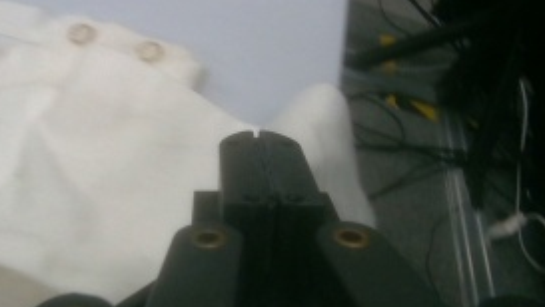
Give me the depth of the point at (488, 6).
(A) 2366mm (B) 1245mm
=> B
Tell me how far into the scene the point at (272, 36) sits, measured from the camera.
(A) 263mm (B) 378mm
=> A
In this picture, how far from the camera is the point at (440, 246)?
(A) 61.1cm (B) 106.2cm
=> B
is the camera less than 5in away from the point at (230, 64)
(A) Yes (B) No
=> B
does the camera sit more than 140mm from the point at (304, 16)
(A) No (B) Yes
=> B
